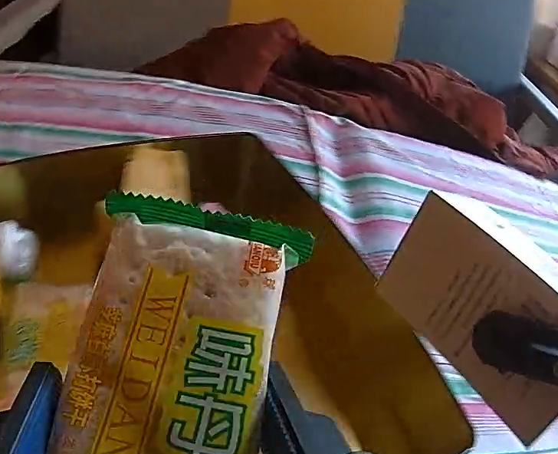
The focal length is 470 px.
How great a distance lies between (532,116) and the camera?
1386 millimetres

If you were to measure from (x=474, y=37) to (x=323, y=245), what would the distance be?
3.122 feet

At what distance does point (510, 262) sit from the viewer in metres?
0.159

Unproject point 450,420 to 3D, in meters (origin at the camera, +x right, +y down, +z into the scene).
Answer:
(0.095, 0.097, 0.223)

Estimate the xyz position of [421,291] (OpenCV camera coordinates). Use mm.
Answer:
(58, 25, 183)

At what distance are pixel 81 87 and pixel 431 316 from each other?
45.6cm

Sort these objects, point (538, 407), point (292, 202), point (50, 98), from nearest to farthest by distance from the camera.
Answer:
point (538, 407) → point (292, 202) → point (50, 98)

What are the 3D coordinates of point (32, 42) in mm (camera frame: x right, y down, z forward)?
(-545, -441, 926)

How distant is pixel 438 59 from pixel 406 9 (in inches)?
5.40

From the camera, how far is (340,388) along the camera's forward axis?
10.88 inches

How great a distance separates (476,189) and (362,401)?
342mm

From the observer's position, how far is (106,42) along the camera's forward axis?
94.7cm

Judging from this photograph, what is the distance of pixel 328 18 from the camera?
966 millimetres

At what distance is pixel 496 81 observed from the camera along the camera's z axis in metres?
1.063

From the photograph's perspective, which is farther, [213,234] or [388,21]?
[388,21]

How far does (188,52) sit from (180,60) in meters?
0.020

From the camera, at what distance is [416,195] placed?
467 mm

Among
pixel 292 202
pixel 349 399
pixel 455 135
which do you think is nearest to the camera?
pixel 349 399

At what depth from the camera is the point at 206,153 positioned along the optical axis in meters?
0.360

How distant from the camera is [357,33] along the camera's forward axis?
38.91 inches

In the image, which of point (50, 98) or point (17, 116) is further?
point (50, 98)

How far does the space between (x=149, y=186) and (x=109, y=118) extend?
0.623 ft
